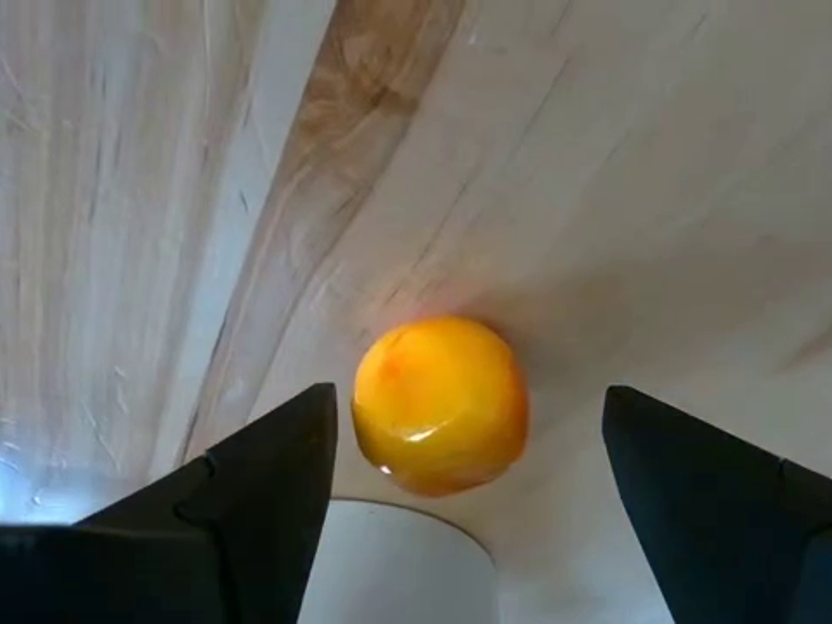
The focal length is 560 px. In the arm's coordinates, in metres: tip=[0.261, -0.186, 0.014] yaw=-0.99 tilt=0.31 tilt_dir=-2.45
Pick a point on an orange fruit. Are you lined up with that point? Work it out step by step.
Orange fruit: at (441, 404)
Going straight down, the gripper lands at: (468, 414)
Gap right in the picture ≈ -0.007 m
Gap up in the picture ≈ 0.017 m
Picture right, in the arm's axes = (cos(yaw), sin(yaw)) = (cos(-0.99), sin(-0.99)) = (0.549, -0.836)
Picture up, in the arm's axes = (-sin(yaw), cos(yaw)) = (0.836, 0.549)
Move = gap right · picture right + gap up · picture up = -0.007 · (0.549, -0.836) + 0.017 · (0.836, 0.549) = (0.010, 0.015) m
New position = tip + move = (0.261, -0.186) + (0.010, 0.015) = (0.271, -0.171) m
Distance to move = √(0.010² + 0.015²) = 0.018 m
Lined up (within 0.02 m)? 0.018 < 0.02, so yes
